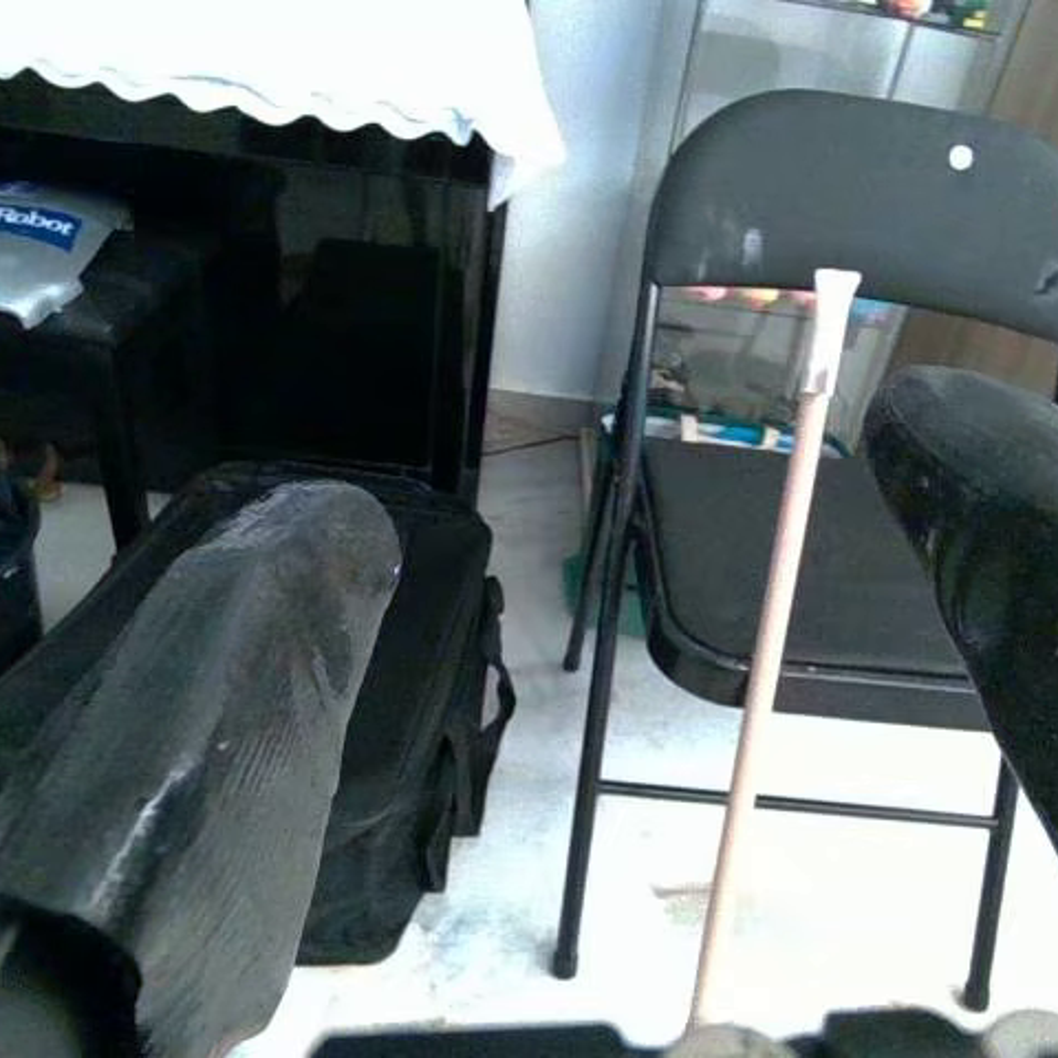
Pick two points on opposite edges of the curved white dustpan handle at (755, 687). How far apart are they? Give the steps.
Real size ≈ 53.9 cm
Endpoints: (690, 1018), (839, 270)
Size in the image = sqrt((839 - 690)^2 + (1018 - 270)^2) = 763 px
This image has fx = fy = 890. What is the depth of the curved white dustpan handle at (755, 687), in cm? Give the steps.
Depth = focal length * real size / size in the image = 890 * 53.9 / 763 = 62.9 cm
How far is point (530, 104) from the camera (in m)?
0.772
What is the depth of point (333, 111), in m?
0.763
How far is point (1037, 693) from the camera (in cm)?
7.4
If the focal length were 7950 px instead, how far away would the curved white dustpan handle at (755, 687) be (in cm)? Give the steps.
Depth = focal length * real size / size in the image = 7950 * 53.9 / 763 = 561.6 cm
